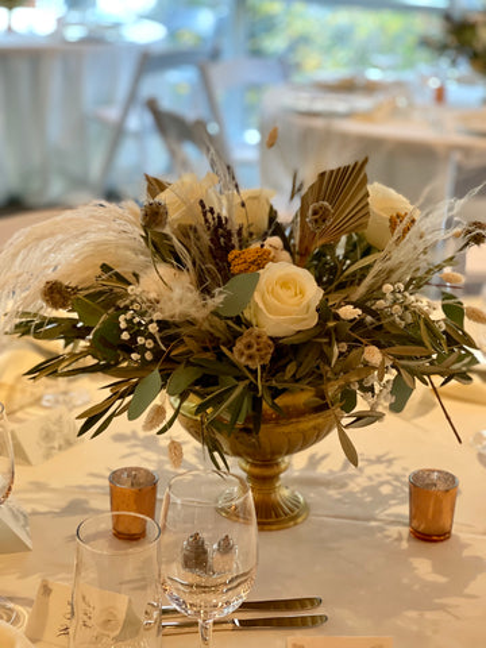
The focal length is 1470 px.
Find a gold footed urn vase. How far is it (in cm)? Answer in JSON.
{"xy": [272, 454], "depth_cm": 139.0}
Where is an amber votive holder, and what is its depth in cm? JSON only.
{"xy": [432, 504], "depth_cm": 138.7}
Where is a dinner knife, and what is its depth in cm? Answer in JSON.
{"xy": [246, 623], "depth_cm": 126.0}
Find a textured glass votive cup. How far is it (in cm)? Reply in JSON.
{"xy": [132, 500], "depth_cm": 137.9}
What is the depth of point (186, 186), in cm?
137.0
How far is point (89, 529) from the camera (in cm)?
111.0
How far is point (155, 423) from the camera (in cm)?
126.2
